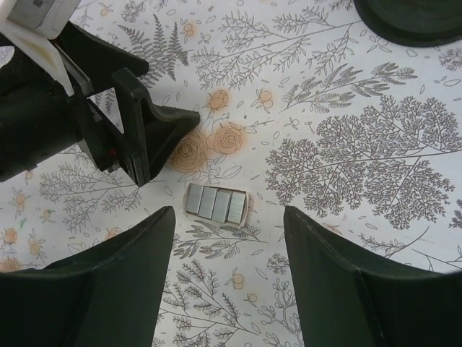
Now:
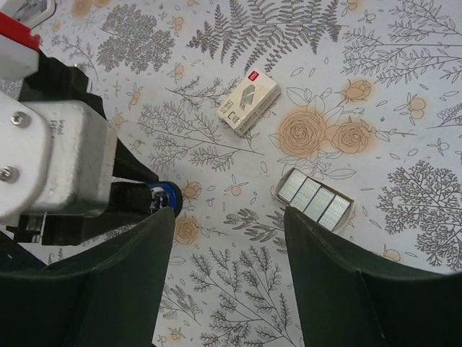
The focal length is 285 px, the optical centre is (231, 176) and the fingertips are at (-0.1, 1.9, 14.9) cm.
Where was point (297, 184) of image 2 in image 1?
[198, 195]
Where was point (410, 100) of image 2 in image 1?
[259, 94]
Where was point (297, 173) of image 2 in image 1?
[195, 186]
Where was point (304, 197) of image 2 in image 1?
[207, 204]
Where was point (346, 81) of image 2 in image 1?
[207, 95]
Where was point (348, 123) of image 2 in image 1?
[221, 129]
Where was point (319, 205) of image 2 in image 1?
[222, 206]
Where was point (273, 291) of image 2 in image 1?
[216, 294]
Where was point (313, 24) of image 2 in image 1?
[164, 56]
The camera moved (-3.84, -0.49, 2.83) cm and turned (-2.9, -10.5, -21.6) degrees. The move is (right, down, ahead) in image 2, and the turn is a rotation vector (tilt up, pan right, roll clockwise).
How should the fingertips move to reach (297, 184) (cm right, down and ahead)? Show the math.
In image 1: (198, 195)
Lens distortion: small
Without the rotation = (198, 195) rotated by (2.9, 10.5, 21.6) degrees = (247, 177)
Shift in x = 247 - 297 = -50 px
Pixels from centre = 247 - 231 = 16 px
Depth = (focal length * move right - pixels from centre * move ahead) / shift = (285 * (-3.84) - 16 * 2.83) / (-50) = (-1094.4 - 45.28) / (-50) = -1139.68 / (-50) = 22.8 cm
Right of the camera = (x - centre x) * depth / focal length = (297 - 231) * 22.8 / 285 = 5.3 cm
Down from the camera = (y - centre y) * depth / focal length = (184 - 176) * 22.8 / 285 = 0.6 cm
Offset = (right, down, depth) - fingertips = (5.3, 0.6, 22.8) - (-0.1, 1.9, 14.9) = (5.4, -1.3, 7.9) cm
Would the fingertips close on that exact spot? no
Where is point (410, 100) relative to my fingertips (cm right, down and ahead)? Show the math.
In image 1: (259, 94)
Lens distortion: small
Without the rotation = (259, 94) rotated by (2.9, 10.5, 21.6) degrees = (346, 102)
Shift in x = 346 - 410 = -64 px
Pixels from centre = 346 - 231 = 115 px
Depth = (focal length * move right - pixels from centre * move ahead) / shift = (285 * (-3.84) - 115 * 2.83) / (-64) = (-1094.4 - 325.45) / (-64) = -1419.85 / (-64) = 22.2 cm
Right of the camera ~ 14.2 cm
Down from the camera ~ -6.0 cm
Offset = (right, down, depth) - fingertips = (14.2, -6.0, 22.2) - (-0.1, 1.9, 14.9) = (14.3, -7.9, 7.3) cm
Would the fingertips close on that exact spot? no
